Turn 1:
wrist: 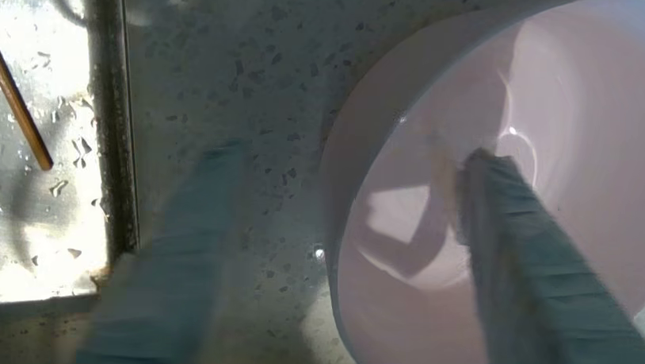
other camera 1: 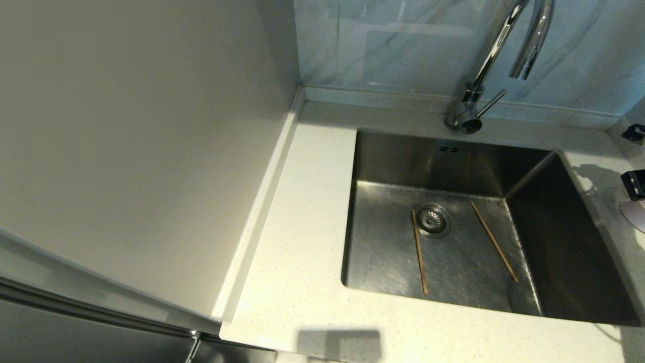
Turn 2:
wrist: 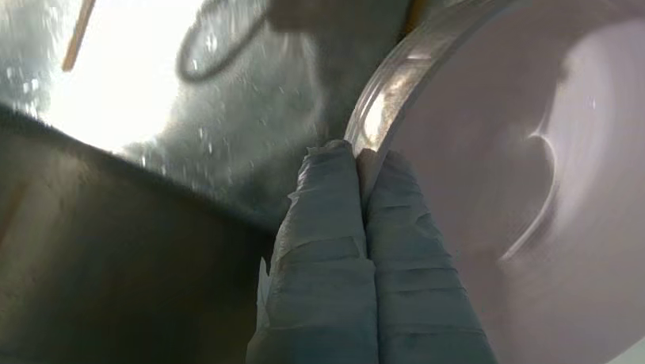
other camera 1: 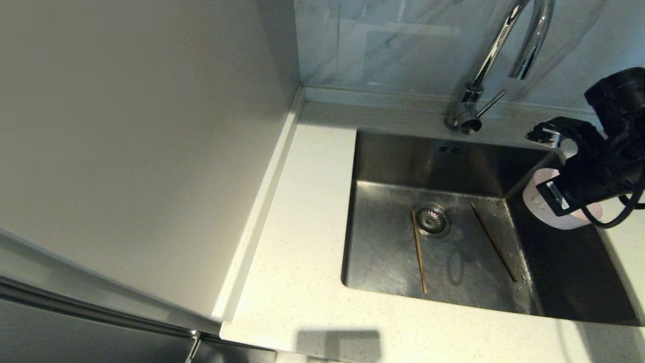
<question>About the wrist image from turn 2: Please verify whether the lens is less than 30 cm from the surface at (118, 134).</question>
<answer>nope</answer>
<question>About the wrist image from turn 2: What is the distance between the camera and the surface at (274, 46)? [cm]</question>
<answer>Maybe 37.7 cm.</answer>
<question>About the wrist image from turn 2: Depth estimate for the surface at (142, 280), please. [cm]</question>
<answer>32.3 cm.</answer>
